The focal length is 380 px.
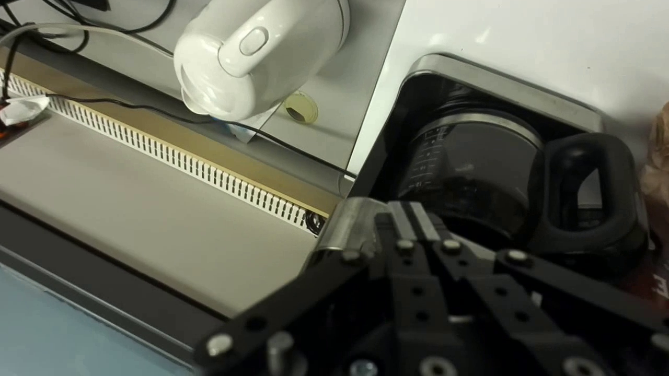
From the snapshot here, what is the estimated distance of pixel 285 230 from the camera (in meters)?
0.70

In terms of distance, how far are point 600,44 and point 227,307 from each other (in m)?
0.57

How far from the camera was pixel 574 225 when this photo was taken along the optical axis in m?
0.36

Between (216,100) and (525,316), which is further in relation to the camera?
(216,100)

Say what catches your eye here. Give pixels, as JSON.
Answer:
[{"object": "dark glass carafe", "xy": [470, 172]}]

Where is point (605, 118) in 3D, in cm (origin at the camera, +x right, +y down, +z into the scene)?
(27.0, -7.1, 38.3)

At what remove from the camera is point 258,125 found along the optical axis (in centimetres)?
79.4

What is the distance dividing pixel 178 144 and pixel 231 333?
0.69 meters

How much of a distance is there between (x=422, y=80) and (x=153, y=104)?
65.0 centimetres

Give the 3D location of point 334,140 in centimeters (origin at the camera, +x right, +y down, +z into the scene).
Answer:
(-0.2, -9.6, 75.2)

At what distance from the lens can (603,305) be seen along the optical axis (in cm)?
10.0

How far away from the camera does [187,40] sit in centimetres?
41.5

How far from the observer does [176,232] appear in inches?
26.19

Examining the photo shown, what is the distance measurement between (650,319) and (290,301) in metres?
0.09

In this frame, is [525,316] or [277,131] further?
[277,131]

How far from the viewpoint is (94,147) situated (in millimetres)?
756

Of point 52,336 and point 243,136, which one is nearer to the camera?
point 52,336

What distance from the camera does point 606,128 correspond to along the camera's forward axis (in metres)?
0.39
